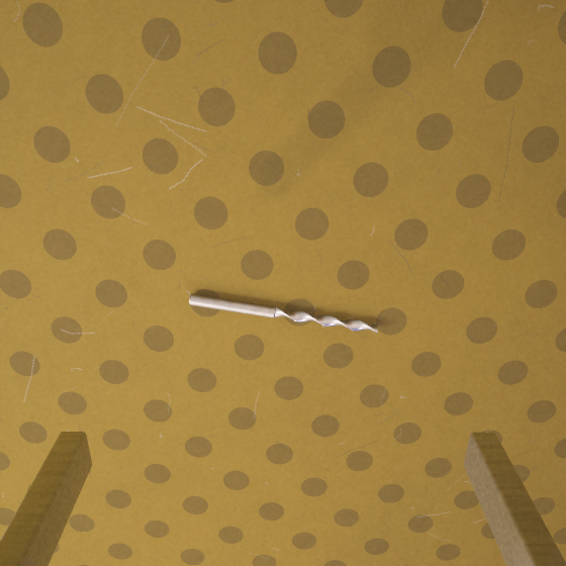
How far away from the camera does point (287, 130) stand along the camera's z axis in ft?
0.512

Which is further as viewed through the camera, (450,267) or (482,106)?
(450,267)

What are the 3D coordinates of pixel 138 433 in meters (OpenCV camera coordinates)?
(-0.057, 0.060, 0.206)

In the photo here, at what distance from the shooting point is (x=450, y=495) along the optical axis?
0.220 m

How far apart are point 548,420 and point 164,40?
0.192 meters

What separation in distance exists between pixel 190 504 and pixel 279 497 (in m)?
0.038

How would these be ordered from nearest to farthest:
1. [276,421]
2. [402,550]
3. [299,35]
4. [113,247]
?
1. [299,35]
2. [113,247]
3. [276,421]
4. [402,550]

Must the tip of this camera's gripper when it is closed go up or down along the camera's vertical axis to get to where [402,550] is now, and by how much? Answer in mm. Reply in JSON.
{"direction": "down", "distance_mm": 85}

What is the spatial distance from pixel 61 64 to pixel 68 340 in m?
0.093

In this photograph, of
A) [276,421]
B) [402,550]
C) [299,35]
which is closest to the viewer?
[299,35]

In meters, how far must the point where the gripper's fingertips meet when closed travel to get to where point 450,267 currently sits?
0.093

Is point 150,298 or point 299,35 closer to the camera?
point 299,35

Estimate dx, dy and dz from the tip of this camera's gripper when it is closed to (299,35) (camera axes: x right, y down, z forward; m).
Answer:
(0.006, -0.105, 0.031)

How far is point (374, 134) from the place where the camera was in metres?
0.156

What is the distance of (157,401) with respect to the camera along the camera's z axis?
0.199 metres

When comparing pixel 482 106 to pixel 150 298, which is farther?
pixel 150 298

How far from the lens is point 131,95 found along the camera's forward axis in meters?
0.152

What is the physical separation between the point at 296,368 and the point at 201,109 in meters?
0.096

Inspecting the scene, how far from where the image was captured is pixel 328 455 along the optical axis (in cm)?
21.1

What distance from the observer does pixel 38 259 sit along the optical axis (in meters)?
0.174

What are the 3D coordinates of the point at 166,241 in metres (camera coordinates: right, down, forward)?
(-0.039, -0.014, 0.171)

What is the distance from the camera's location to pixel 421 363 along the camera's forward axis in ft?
0.628

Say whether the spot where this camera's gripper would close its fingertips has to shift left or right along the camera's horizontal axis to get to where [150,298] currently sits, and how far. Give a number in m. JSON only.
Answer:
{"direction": "left", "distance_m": 0.045}

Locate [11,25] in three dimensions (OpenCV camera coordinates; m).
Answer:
(-0.076, -0.072, 0.144)

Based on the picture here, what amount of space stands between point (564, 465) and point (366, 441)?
0.083 metres

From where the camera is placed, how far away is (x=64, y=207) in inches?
6.56

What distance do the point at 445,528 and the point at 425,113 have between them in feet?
0.581
